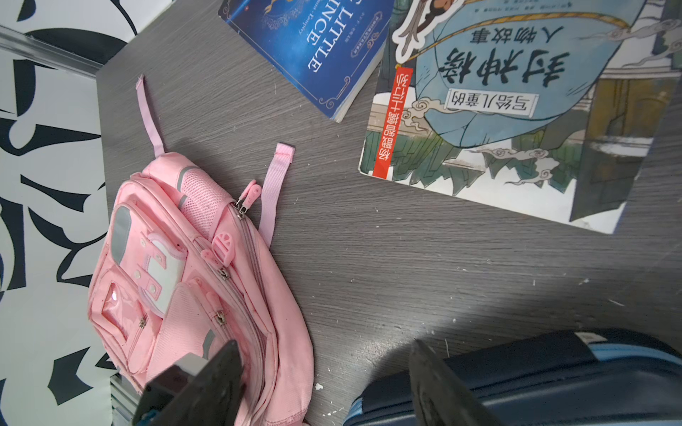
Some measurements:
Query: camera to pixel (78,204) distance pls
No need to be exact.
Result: I'd say 23 inches.
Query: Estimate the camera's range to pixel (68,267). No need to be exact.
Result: Roughly 22 inches.
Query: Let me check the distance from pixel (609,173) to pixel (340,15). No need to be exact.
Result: Approximately 9 inches.
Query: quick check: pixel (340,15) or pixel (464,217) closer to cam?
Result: The nearer one is pixel (464,217).
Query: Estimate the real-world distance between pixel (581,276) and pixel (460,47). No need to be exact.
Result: I get 7 inches.
